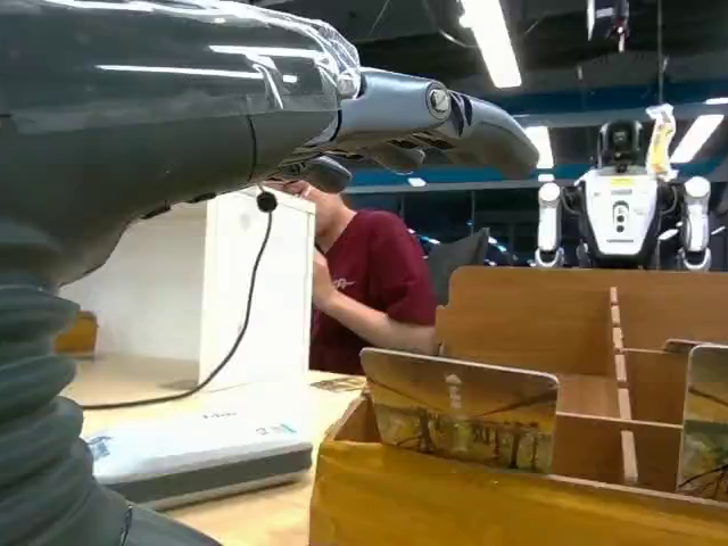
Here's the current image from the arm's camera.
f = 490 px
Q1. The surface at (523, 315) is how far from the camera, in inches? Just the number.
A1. 11.1

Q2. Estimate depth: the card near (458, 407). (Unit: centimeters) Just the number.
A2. 13.6

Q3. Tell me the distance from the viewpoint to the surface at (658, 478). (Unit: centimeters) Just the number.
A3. 15.2

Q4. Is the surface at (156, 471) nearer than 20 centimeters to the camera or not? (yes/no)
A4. No

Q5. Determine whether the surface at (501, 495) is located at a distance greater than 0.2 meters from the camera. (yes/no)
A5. No

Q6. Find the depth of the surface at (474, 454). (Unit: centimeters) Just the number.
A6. 14.5

